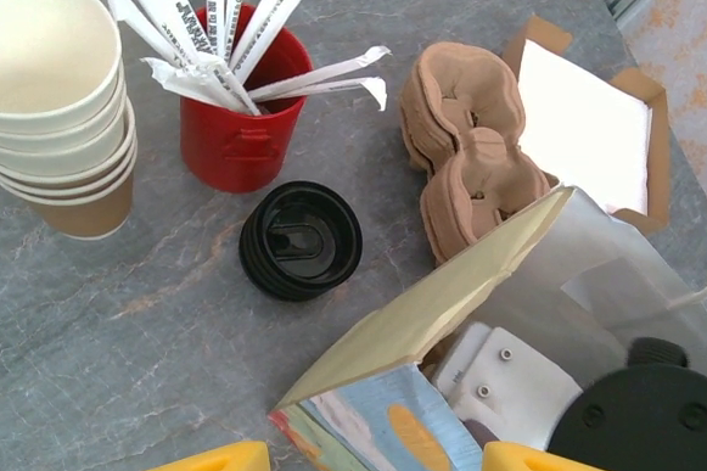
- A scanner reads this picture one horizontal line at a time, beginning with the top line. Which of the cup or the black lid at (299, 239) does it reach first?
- The cup.
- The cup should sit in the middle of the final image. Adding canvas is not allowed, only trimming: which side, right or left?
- Right.
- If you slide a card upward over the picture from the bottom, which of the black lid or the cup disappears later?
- The cup.
